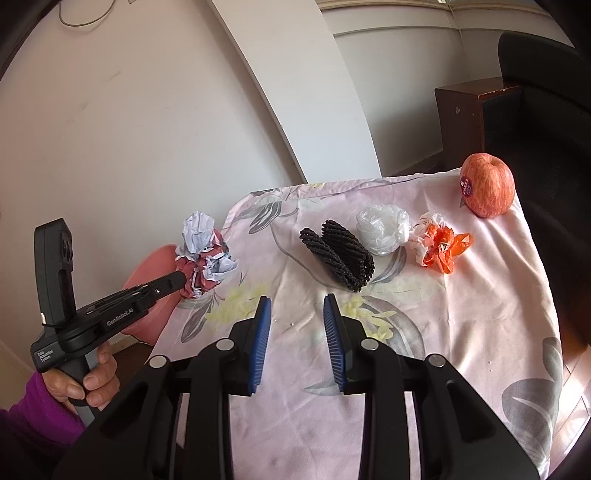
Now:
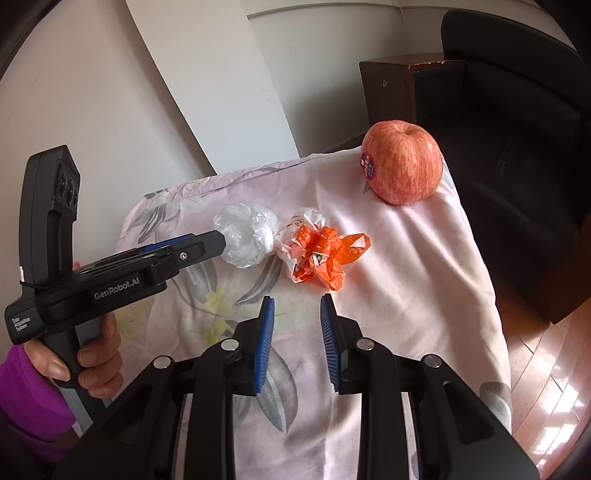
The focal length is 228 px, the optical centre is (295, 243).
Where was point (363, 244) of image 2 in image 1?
[468, 240]
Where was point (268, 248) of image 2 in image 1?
[405, 239]
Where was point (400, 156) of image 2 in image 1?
[490, 181]
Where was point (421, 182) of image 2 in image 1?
[501, 201]
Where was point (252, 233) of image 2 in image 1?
[397, 226]
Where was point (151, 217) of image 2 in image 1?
[263, 212]
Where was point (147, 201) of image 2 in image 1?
[255, 197]
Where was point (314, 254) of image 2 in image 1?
[441, 243]
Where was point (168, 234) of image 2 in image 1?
[290, 227]
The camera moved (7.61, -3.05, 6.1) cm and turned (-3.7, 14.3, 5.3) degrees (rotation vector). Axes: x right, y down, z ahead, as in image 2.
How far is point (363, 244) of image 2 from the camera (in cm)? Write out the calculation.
Same point in image 1: (468, 240)
Lens distortion: too large to triangulate
Depth by eye ≈ 15.6 cm
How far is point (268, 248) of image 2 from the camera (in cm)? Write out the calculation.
Same point in image 1: (405, 239)
Lens distortion: too large to triangulate
Depth by eye ≈ 17.5 cm
